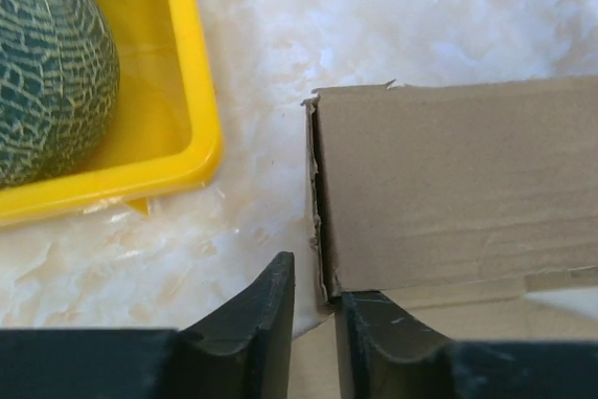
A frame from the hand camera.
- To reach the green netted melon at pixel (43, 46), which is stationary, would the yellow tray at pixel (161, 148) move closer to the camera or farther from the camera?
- closer
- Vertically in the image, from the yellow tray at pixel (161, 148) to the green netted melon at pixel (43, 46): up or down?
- up
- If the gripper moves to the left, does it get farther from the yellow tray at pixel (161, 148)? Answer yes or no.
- no
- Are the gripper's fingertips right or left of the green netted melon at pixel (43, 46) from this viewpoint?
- right
